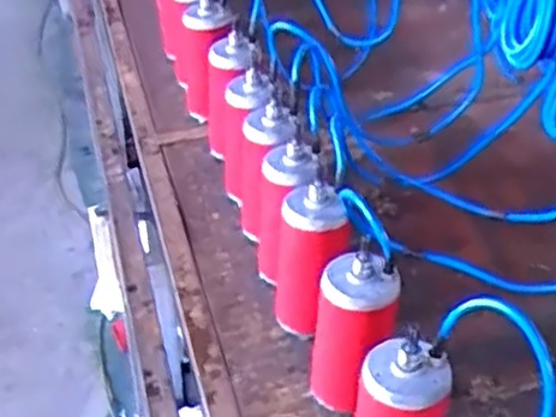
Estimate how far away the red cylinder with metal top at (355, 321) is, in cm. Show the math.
Edges: (366, 250), (341, 412)
Actual size: about 16.8 cm
Size in pixels = sqrt((366 - 341)^2 + (412 - 250)^2) = 164 px
Focal length: about 800 px
Depth = focal length * actual size / size in pixels = 800 * 16.8 / 164 = 82.0 cm
